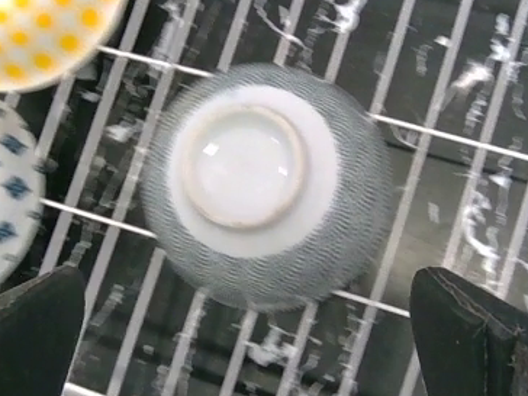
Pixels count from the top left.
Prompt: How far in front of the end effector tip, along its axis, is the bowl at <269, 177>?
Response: 0.065 m

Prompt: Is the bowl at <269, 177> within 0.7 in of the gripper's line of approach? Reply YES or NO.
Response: NO

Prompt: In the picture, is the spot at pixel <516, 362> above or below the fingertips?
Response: below

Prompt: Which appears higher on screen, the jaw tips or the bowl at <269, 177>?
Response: the bowl at <269, 177>

